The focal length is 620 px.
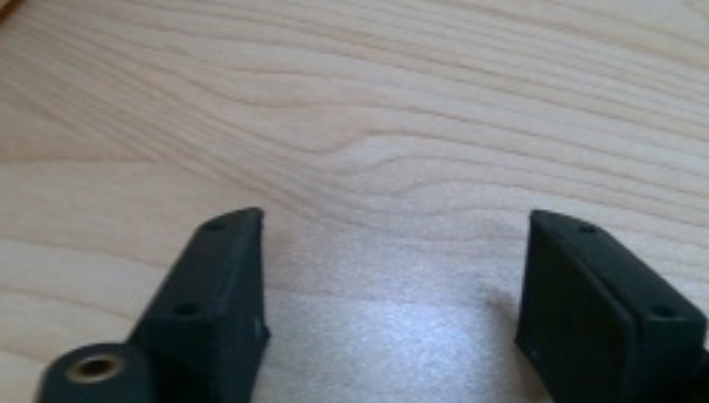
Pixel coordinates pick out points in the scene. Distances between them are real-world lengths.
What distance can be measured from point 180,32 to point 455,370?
0.10m

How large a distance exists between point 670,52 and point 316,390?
11.5 centimetres

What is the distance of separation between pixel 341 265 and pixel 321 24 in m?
0.07

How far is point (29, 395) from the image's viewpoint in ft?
0.33

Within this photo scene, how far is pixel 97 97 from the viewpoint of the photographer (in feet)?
0.45

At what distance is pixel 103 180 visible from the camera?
125mm

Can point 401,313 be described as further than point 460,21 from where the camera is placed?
No

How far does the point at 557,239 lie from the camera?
0.271 ft

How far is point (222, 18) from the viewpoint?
0.15 m

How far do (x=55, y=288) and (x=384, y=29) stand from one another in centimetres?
9.3

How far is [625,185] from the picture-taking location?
5.02 inches

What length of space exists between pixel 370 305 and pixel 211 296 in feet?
0.15

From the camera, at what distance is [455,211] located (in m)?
0.12

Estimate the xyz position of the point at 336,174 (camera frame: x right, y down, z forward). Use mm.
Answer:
(-4, -6, 128)

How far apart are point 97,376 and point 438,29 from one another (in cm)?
11.6

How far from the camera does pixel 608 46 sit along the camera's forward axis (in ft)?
0.49

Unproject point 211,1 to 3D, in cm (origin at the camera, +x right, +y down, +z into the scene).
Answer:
(-3.6, -5.0, 15.5)

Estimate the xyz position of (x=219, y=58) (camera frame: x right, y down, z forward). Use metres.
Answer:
(-0.032, -0.033, 0.145)

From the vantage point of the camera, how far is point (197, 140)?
0.13 meters
